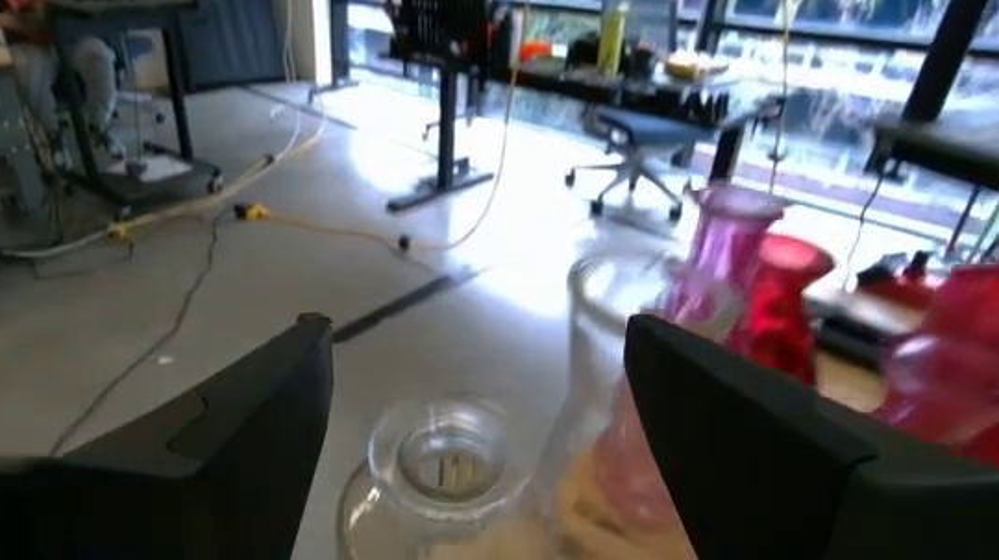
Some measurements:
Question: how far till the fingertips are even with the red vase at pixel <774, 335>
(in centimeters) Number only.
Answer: 15.9

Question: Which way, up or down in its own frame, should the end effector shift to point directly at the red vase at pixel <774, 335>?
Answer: down

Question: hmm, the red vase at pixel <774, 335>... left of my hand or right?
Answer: right

